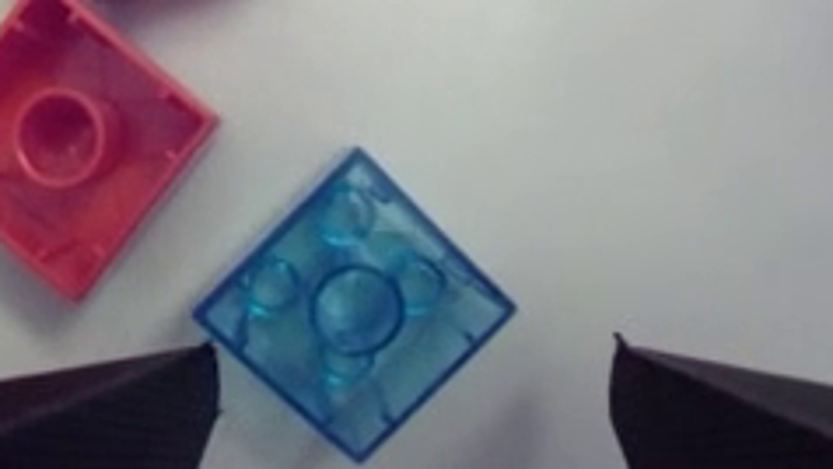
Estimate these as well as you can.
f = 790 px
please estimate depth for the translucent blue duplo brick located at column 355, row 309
Around 10.5 cm

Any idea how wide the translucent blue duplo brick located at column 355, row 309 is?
Around 3.2 cm

